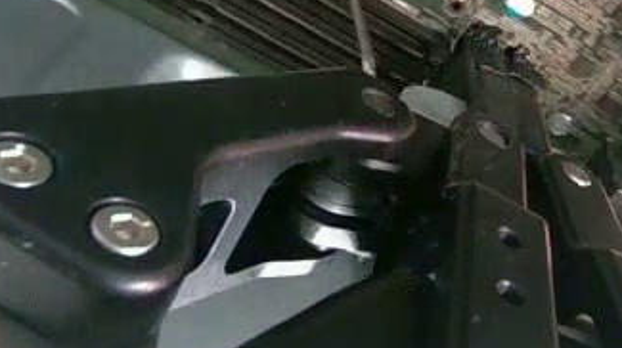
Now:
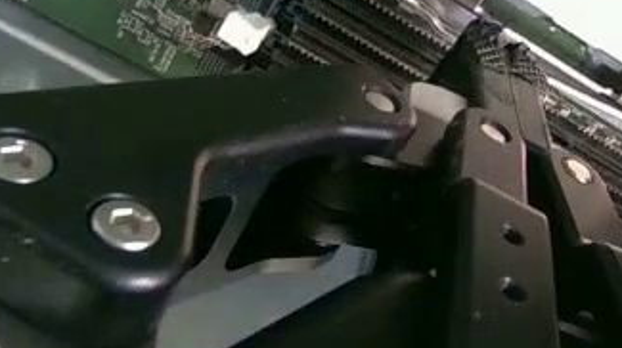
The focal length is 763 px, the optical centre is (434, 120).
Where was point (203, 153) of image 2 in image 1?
on the gripper
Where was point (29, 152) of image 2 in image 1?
on the gripper
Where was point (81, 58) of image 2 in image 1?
out of view
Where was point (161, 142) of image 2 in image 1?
on the gripper
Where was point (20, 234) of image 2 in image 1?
on the gripper
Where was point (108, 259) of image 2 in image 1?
on the gripper
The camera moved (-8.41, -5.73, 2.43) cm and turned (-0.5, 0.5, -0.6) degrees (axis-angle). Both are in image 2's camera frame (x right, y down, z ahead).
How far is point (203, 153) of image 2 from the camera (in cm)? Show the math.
Same point in image 1: it moves with the camera, so can't triangulate
Depth by eye: about 8.4 cm
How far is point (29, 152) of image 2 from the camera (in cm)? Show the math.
Same point in image 1: it moves with the camera, so can't triangulate
Depth by eye: about 7.2 cm
